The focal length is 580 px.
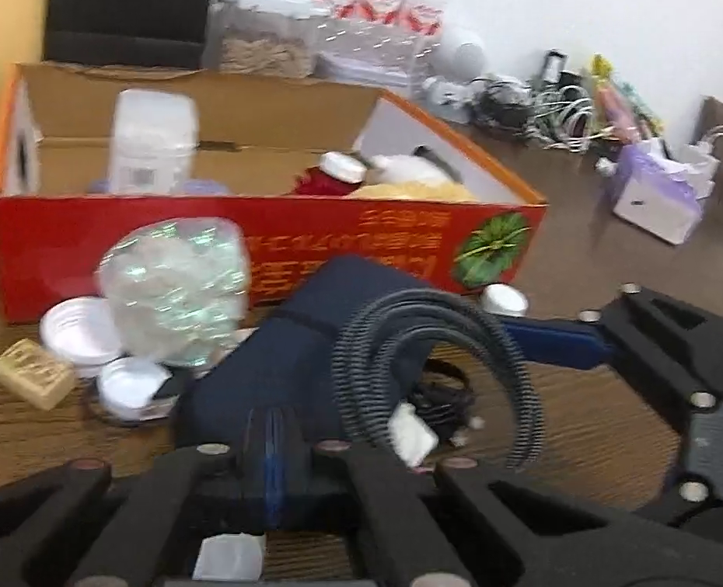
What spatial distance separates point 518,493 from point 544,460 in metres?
0.206

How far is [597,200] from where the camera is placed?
677mm

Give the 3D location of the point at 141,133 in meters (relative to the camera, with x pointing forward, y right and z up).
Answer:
(0.267, -0.108, 0.080)

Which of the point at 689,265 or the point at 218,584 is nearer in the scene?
the point at 218,584

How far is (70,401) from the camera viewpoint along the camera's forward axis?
0.219m

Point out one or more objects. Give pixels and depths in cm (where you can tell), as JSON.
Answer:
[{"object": "dark blue pouch", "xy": [277, 366], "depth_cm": 22.3}, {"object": "coiled cable", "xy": [433, 351]}, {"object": "red box", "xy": [262, 250], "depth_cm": 28.1}]

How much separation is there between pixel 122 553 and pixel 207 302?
0.163m

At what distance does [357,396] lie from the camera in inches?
7.39

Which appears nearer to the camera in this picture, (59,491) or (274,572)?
(59,491)

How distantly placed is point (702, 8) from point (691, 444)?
115.5 cm

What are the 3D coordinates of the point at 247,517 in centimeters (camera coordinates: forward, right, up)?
(9.8, -2.0, -4.1)

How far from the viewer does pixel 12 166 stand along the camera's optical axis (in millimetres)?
254

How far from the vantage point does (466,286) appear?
37.7 centimetres

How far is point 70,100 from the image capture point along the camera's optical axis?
1.280 feet

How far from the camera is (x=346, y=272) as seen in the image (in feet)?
0.932

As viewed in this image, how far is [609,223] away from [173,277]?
545mm

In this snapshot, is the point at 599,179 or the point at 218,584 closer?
the point at 218,584

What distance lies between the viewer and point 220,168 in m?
0.445
